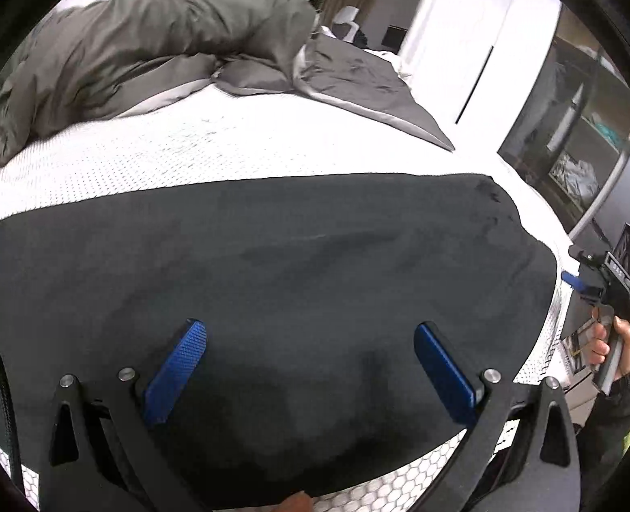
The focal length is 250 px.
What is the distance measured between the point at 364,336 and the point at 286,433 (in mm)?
94

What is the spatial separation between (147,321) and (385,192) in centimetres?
32.2

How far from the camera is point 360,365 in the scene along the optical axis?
171 millimetres

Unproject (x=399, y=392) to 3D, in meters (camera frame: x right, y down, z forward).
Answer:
(0.065, 0.104, 0.163)

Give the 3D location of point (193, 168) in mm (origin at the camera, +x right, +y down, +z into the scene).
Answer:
(-165, -118, 296)

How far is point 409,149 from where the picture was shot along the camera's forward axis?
0.558 meters

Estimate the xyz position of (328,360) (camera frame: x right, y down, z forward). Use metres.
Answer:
(0.010, 0.074, 0.168)

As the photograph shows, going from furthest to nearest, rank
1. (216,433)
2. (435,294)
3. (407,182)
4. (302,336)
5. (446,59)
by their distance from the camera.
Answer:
1. (446,59)
2. (407,182)
3. (435,294)
4. (302,336)
5. (216,433)

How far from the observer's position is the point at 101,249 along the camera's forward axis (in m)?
0.172

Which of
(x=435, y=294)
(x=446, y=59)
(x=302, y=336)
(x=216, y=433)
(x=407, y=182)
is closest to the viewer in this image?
(x=216, y=433)

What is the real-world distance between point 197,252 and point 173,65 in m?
0.547

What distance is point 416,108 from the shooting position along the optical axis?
2.319 ft

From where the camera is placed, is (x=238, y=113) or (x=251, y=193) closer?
(x=251, y=193)

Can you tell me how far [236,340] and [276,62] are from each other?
692mm

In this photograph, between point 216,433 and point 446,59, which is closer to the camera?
point 216,433

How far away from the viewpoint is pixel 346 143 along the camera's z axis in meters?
0.470

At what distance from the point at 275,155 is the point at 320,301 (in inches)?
10.35

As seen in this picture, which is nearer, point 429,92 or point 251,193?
point 251,193

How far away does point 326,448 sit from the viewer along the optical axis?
0.420 ft

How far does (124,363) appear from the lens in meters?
0.126

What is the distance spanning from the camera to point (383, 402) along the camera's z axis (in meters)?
0.157

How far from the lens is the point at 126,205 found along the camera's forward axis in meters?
0.211

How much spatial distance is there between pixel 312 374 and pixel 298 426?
39 mm
